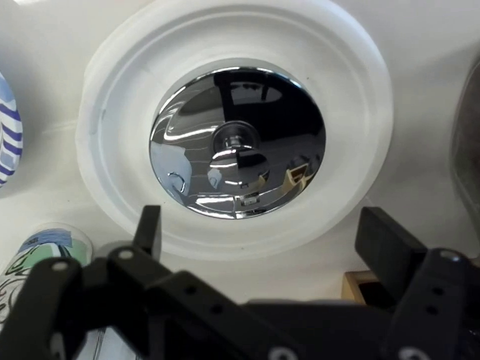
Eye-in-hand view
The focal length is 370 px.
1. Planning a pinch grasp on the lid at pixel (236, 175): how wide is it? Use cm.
13.0
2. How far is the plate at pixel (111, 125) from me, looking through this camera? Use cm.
26.8
